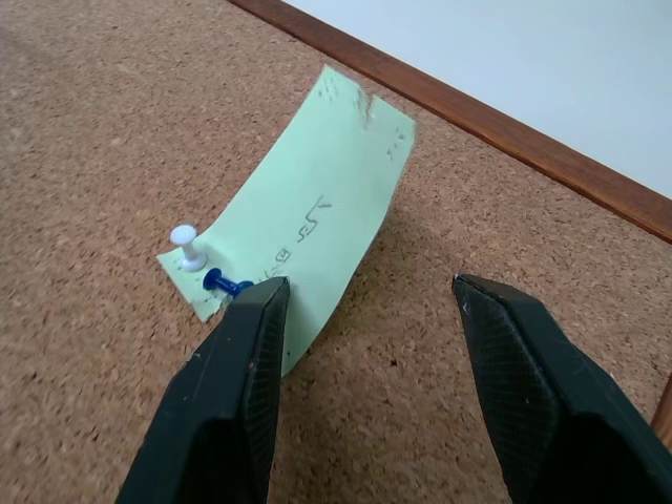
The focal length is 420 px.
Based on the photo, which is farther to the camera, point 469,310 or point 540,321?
point 469,310

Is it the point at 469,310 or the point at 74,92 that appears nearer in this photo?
the point at 469,310

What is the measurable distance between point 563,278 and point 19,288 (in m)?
0.15

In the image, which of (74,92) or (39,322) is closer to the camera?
(39,322)

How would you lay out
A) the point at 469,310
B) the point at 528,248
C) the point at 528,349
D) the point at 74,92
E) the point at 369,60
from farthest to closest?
the point at 369,60, the point at 74,92, the point at 528,248, the point at 469,310, the point at 528,349

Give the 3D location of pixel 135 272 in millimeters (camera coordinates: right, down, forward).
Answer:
(-55, 6, 116)

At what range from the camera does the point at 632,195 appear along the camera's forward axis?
14.3 centimetres

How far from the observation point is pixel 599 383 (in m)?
0.06

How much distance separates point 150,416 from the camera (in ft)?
0.31

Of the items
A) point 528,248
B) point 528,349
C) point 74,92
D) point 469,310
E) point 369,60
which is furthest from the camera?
point 369,60

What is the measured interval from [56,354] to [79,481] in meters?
0.03

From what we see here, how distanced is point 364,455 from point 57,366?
0.252ft

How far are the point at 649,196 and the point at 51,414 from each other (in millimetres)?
191

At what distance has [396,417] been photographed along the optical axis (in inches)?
3.85

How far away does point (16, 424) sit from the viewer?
92 mm

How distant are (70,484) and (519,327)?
97mm

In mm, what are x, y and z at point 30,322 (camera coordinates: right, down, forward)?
(-77, 18, 106)

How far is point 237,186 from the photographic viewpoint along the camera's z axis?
136 millimetres

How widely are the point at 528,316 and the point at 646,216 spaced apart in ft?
0.31

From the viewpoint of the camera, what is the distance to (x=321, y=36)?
191 millimetres

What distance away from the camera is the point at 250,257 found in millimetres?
119

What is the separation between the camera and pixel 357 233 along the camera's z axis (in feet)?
0.34

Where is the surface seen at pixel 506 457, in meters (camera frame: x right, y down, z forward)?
(0.035, 0.040, 0.080)
